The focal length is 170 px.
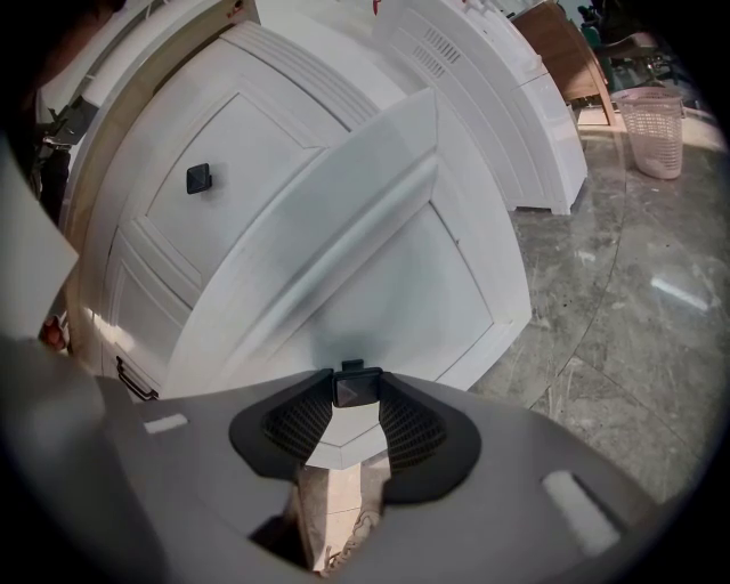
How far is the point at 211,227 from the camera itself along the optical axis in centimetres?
15.8

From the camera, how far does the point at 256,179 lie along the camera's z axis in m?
0.155

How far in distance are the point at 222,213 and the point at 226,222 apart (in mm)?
12

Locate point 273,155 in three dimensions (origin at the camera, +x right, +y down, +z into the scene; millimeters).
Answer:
(-95, -146, 150)

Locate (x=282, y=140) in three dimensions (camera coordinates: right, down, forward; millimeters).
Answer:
(-86, -163, 146)

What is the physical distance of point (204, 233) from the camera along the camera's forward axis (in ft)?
0.517

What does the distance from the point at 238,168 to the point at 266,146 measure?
1.53 inches

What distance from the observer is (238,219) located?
0.539ft

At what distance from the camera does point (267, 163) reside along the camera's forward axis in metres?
0.152

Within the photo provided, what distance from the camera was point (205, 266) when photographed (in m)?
0.167

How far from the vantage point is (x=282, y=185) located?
16.3 cm

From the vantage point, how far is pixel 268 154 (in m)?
0.149

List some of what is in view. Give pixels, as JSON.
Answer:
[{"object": "small square black knob", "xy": [356, 384]}]

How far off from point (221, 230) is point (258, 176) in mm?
75
